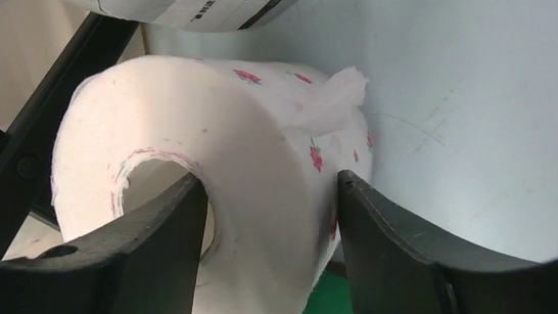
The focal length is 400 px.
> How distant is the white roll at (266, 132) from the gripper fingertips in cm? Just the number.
3.5
